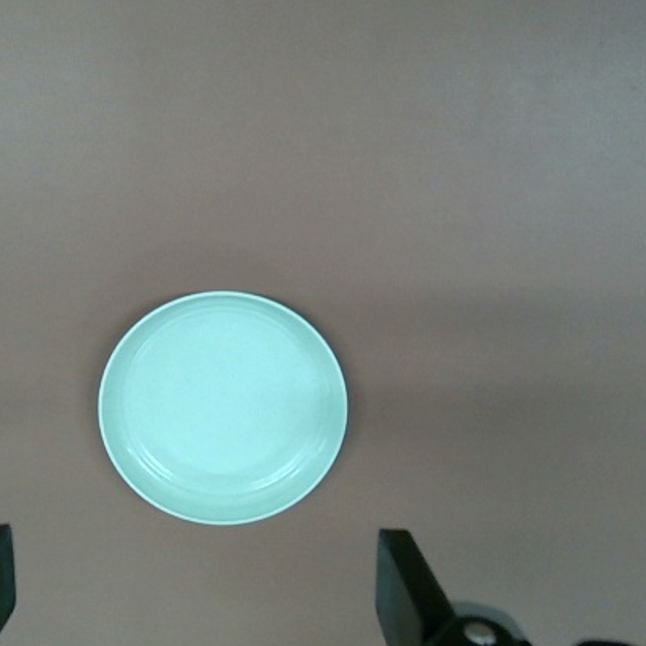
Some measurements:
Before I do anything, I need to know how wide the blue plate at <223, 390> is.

Close to 0.197 metres.

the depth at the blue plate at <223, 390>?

0.512 metres.

